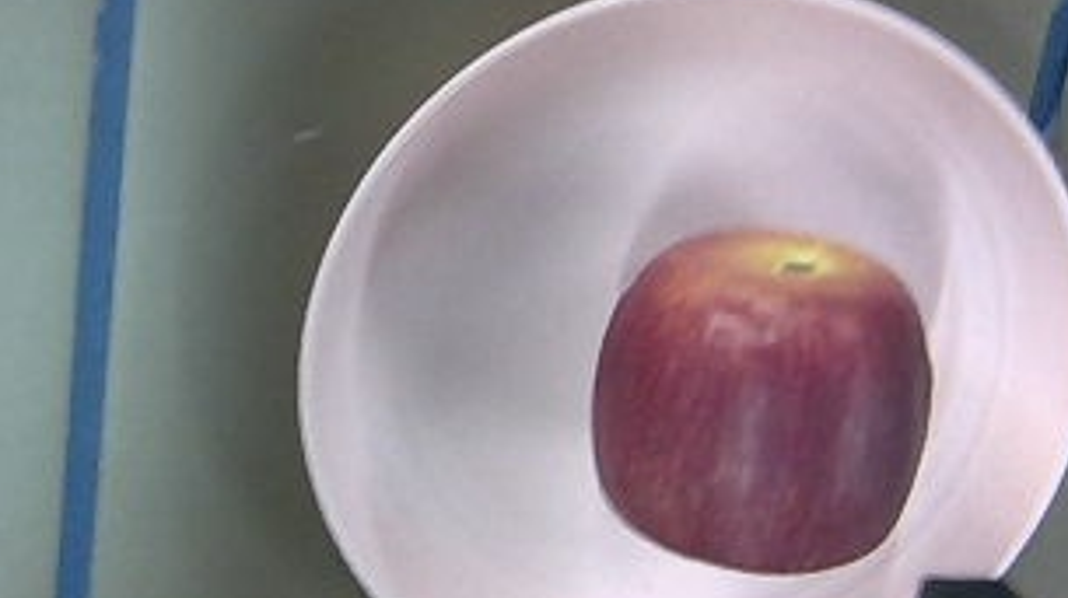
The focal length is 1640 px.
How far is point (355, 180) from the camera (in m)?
0.430
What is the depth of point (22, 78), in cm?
42.2
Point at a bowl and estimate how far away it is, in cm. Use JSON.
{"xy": [667, 110], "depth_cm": 41.9}
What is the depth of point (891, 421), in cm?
36.3
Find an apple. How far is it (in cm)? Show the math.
Position in the image: (761, 379)
Edge pixels: (733, 568), (788, 233)
Apparent size = √((788 - 733)² + (568 - 233)²) = 339 px
True size ≈ 7.9 cm
Depth = focal length × true size / apparent size = 1640 × 7.9 / 339 = 38.2 cm
